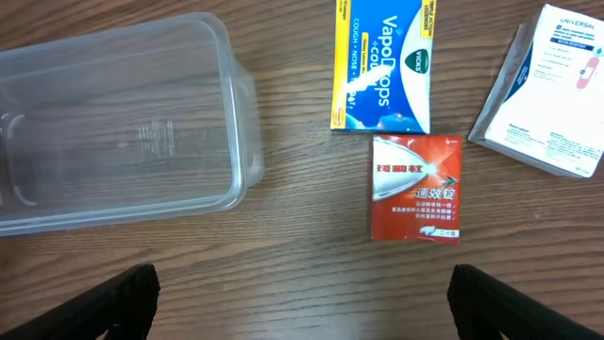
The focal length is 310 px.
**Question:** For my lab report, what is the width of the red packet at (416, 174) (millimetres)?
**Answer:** 69 mm

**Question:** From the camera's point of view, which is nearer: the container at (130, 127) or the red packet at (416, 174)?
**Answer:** The red packet is in front.

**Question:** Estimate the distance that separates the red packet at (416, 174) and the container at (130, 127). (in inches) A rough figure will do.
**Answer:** Somewhere around 11 in.

